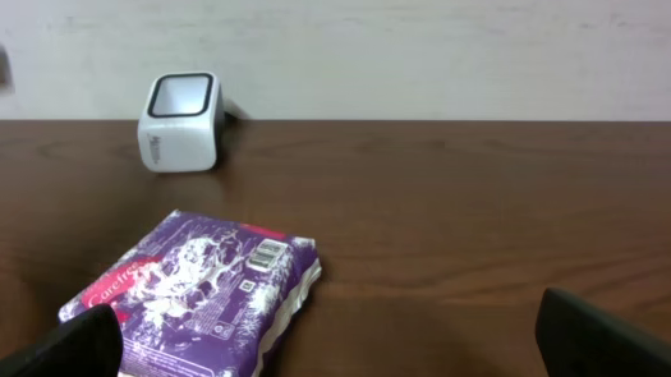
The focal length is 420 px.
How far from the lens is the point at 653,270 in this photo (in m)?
0.340

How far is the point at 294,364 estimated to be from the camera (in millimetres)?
271

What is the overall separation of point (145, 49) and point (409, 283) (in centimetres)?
47.7

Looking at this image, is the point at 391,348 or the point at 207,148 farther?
the point at 207,148

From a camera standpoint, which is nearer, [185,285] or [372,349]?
[185,285]

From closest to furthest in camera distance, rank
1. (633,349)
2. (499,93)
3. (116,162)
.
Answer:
(633,349) → (116,162) → (499,93)

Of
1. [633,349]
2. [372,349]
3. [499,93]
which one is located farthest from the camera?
[499,93]

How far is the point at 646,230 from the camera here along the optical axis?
0.384m

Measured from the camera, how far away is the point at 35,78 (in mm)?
591

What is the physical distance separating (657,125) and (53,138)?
2.749ft

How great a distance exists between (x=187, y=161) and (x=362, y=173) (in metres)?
0.202

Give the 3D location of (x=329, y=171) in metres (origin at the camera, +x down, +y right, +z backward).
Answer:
(-0.019, -0.008, -0.480)

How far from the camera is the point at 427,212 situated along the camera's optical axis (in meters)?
0.411

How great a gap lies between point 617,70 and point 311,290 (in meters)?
0.505

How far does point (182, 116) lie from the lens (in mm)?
457

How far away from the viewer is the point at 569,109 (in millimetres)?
581

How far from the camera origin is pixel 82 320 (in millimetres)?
81

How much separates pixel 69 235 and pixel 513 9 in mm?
557

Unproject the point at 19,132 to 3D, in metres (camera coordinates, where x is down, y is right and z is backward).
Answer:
(-0.084, -0.471, -0.592)

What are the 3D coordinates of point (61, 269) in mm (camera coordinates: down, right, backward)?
(70, -237, -347)

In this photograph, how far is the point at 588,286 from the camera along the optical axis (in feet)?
1.069

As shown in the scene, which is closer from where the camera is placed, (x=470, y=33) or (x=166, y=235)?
(x=166, y=235)

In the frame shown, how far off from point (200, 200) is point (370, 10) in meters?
0.313
